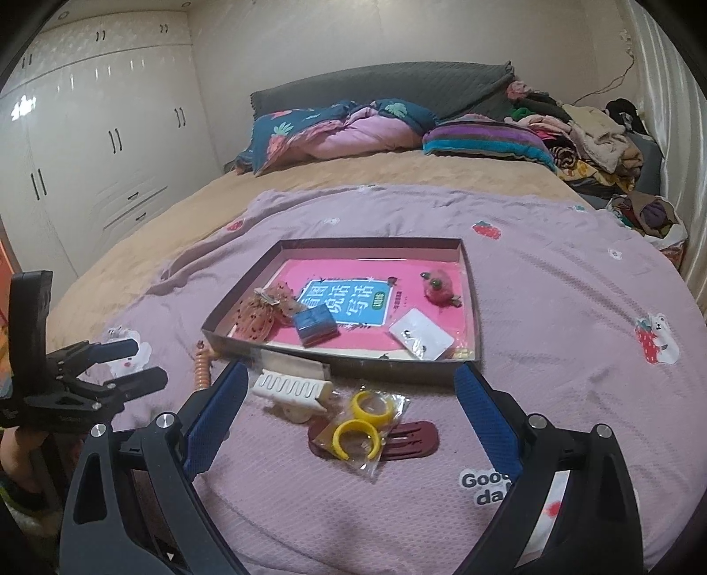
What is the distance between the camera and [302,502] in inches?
6.48

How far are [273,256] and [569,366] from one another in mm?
450

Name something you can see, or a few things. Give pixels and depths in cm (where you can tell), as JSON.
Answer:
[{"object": "bed", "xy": [168, 207]}, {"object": "grey headboard", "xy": [379, 84], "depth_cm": 160.4}]

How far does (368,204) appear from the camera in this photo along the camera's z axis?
0.608 m

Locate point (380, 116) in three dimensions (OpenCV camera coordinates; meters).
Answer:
(0.150, -0.893, 1.176)

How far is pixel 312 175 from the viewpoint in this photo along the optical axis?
1046 millimetres

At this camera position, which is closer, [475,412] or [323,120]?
[475,412]

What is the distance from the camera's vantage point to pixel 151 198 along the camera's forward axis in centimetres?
183.9

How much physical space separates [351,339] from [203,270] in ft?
1.186

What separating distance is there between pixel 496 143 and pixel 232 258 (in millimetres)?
1126

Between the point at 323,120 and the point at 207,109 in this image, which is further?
the point at 207,109

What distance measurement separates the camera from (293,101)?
182.1 centimetres

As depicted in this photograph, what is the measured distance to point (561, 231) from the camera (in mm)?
411

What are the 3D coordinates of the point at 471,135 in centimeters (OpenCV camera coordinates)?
(53.0, -68.3, 96.7)

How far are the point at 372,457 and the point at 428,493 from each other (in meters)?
0.055

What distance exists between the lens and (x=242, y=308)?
326mm

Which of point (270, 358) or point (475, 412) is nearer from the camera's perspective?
point (475, 412)

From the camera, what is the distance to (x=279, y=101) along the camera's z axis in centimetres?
185.0
